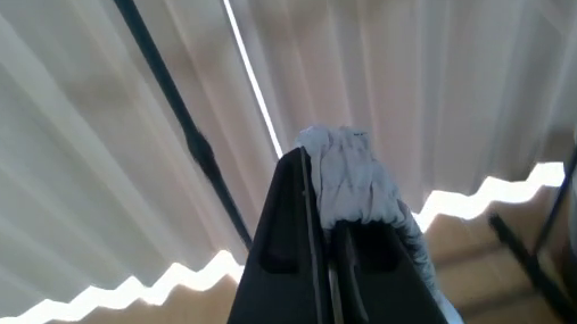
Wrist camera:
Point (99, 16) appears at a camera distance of 29.8 in.
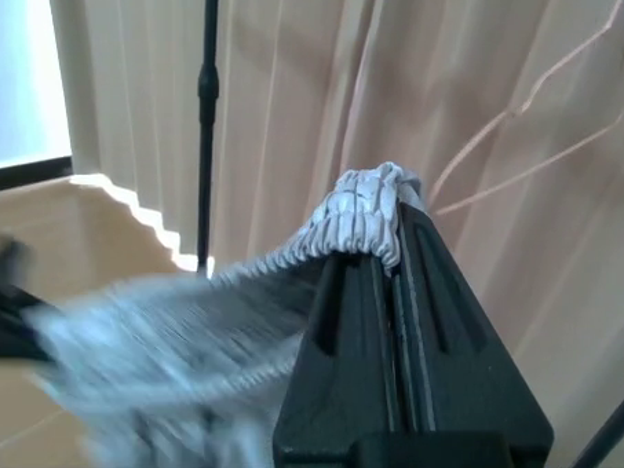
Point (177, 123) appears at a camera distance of 48.8 in.
